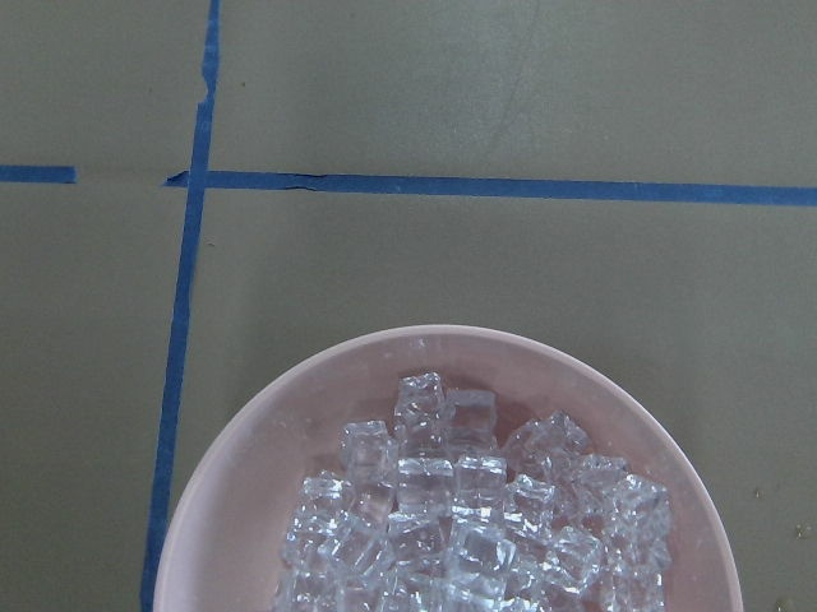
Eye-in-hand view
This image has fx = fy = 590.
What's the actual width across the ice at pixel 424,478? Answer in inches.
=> 0.9 inches.
